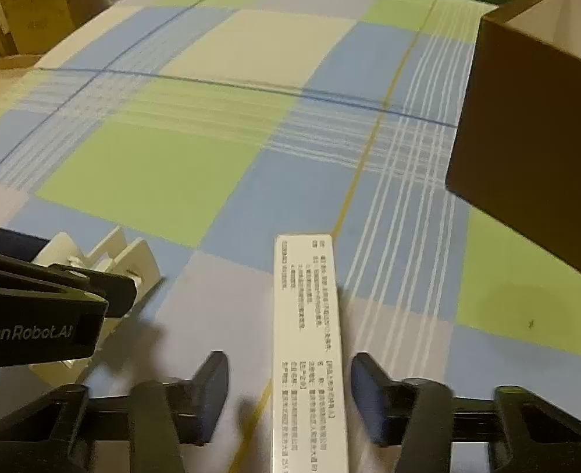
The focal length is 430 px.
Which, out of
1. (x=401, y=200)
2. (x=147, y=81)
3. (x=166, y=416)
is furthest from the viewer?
(x=147, y=81)

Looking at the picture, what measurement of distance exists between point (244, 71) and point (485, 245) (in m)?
0.260

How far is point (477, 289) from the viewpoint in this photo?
21.9 cm

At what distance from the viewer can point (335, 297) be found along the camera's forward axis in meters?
0.158

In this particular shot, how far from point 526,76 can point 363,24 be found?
304mm

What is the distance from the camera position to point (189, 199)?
271 millimetres

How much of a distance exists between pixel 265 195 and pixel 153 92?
176 millimetres

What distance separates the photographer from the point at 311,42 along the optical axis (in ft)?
1.350

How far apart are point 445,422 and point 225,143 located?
0.871ft

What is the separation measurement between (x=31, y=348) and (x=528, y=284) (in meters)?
0.236

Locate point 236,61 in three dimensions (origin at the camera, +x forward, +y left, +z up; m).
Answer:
(0.392, 0.051, 0.167)

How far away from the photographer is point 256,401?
0.184 m

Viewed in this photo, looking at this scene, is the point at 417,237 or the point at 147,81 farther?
the point at 147,81

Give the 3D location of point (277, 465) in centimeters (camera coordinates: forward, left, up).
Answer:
(11.6, 0.4, -6.7)

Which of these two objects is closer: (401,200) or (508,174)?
(508,174)

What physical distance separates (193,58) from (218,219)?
0.228m

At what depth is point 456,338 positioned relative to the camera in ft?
0.660

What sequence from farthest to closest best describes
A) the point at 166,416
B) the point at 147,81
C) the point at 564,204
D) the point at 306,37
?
the point at 306,37 → the point at 147,81 → the point at 564,204 → the point at 166,416

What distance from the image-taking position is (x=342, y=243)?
24.4 centimetres

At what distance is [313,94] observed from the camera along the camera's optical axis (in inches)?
13.65

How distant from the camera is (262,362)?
7.77 inches

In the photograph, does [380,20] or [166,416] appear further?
[380,20]

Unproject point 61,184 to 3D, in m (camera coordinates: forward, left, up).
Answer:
(0.289, 0.169, 0.040)
